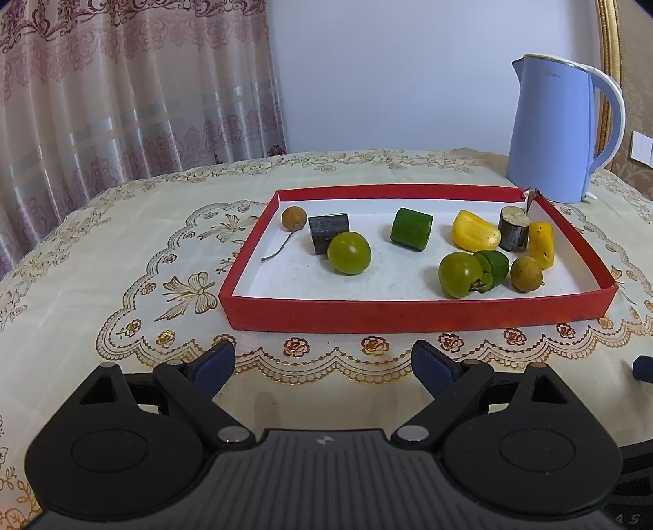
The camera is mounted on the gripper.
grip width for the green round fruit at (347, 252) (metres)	0.04
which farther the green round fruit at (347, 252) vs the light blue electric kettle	light blue electric kettle
